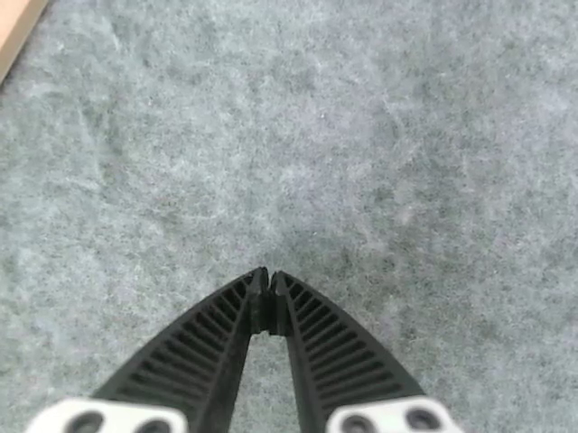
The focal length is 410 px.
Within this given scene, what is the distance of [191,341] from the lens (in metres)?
0.10

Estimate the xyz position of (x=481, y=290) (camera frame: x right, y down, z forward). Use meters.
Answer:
(0.081, 0.032, 0.169)

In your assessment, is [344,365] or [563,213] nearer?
[344,365]

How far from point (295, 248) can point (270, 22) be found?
91 mm

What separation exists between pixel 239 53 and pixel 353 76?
0.05 metres

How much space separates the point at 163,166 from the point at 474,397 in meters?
0.15

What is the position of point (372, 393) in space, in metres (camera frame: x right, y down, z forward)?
(0.018, 0.037, 0.084)

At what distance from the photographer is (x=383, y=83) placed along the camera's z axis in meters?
0.17

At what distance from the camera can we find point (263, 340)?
15.5 centimetres

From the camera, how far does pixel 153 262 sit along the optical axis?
0.15 meters

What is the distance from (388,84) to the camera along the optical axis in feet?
0.56

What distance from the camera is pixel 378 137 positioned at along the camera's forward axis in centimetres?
16.7

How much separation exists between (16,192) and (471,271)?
0.580ft

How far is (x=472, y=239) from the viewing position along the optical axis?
0.17 m

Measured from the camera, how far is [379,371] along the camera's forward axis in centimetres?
8.9

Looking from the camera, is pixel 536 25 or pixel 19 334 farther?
pixel 536 25

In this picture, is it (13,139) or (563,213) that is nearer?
(13,139)
